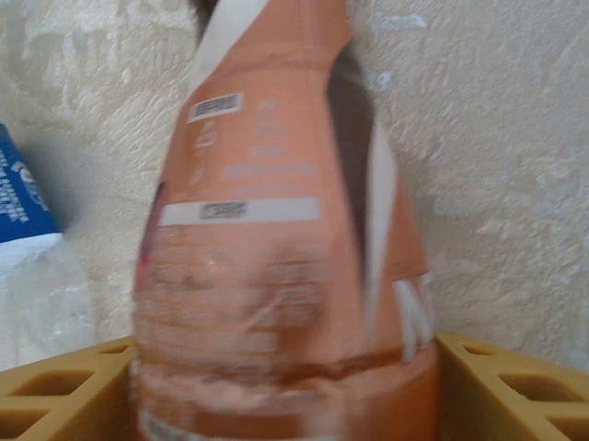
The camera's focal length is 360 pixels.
Query: What depth does the camera see the orange label near (276, 276) at?
Options: 4in | 2in
Result: 2in
Query: From this vantage point, how far off is the spot at pixel (525, 234)?
Options: 2in | 3in
Result: 3in
Query: Camera-to-spot at pixel (314, 277) range?
Options: 2in | 1in
Result: 2in
Query: Can you see whether the spot at pixel (578, 265) or the spot at pixel (182, 210) is farther from the camera?
Options: the spot at pixel (578, 265) | the spot at pixel (182, 210)
Result: the spot at pixel (578, 265)
